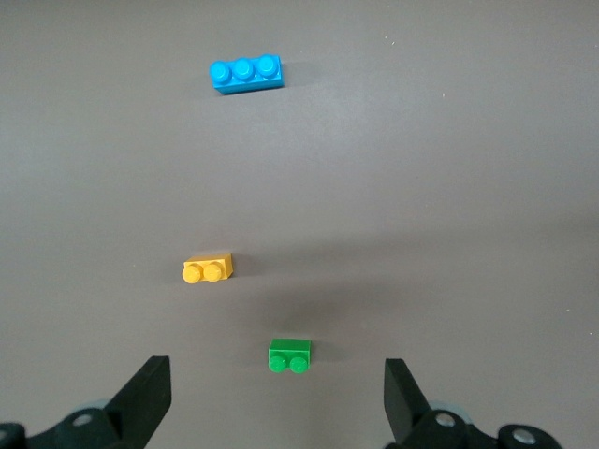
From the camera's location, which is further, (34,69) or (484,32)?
(34,69)

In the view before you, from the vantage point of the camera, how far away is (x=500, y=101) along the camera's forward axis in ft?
1.682

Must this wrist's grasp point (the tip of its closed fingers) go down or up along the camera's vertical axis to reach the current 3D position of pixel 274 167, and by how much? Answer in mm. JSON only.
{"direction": "up", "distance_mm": 153}

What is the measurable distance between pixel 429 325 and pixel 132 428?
1.735ft

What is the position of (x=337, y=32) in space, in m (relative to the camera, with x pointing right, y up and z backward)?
(0.049, 0.277, -0.508)

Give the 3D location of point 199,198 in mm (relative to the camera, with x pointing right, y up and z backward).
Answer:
(-157, 46, -557)

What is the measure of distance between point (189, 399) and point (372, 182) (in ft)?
1.552

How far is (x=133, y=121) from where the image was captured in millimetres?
542

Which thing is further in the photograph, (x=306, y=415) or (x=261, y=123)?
(x=306, y=415)

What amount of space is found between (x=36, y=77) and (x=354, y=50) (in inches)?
18.57

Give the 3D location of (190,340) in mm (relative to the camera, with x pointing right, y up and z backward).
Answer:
(-185, -185, -596)

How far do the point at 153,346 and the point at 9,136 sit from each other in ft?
1.307

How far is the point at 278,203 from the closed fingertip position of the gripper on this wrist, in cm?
40.1

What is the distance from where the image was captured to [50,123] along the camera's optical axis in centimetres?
54.8

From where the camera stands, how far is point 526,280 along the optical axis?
552 millimetres

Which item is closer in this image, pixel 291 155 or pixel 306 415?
pixel 291 155

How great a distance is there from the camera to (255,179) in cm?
54.8

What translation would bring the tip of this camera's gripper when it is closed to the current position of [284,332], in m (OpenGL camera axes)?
(-0.019, -0.106, -0.421)

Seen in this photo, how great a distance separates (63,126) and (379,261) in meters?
0.526

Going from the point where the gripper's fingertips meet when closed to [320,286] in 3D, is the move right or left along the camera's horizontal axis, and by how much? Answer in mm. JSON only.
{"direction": "right", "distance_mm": 39}

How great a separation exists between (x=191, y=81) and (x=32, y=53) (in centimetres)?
24.1

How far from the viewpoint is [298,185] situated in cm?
54.6

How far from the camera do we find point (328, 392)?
60.0cm

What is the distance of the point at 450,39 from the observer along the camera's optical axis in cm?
50.3

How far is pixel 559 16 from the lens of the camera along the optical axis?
0.492m
